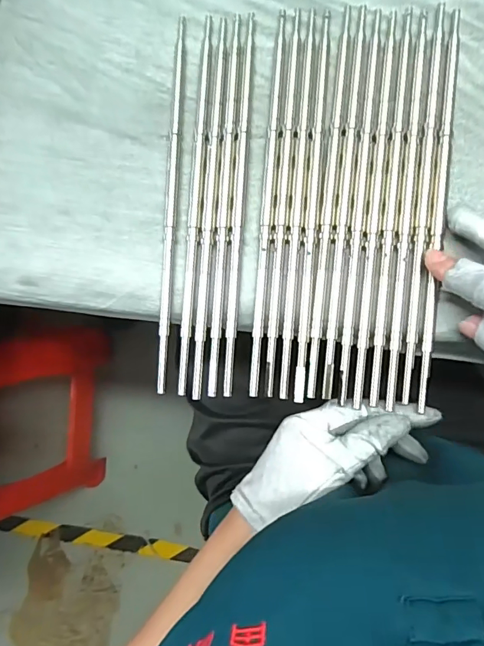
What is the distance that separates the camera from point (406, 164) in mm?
286

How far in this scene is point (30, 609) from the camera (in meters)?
1.13

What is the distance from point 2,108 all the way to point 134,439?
889mm

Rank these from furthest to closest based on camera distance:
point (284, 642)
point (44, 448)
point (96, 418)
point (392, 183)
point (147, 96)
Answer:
point (44, 448), point (96, 418), point (147, 96), point (392, 183), point (284, 642)

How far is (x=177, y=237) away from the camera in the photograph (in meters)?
0.30

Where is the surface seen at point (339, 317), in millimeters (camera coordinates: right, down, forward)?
(63, -4, 283)

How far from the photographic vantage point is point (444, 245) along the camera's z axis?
0.927 ft

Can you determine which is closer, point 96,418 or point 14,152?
point 14,152

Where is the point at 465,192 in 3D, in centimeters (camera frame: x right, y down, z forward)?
(14.5, -8.5, 28.7)

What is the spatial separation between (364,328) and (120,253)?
0.17 meters

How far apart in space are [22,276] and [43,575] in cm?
109.7

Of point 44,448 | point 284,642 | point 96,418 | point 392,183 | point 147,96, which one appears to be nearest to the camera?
point 284,642

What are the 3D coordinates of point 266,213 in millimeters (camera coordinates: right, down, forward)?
(16, -73, 294)

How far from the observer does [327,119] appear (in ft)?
0.97

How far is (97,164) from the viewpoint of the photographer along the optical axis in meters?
0.31

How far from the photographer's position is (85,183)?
314mm

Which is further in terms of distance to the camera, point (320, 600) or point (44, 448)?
point (44, 448)

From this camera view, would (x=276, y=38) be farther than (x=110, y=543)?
No

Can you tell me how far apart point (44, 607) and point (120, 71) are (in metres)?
1.30

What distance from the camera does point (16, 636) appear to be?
113.2 cm

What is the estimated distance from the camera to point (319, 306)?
11.21 inches

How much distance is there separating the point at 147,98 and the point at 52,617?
51.91 inches

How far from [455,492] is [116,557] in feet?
3.55
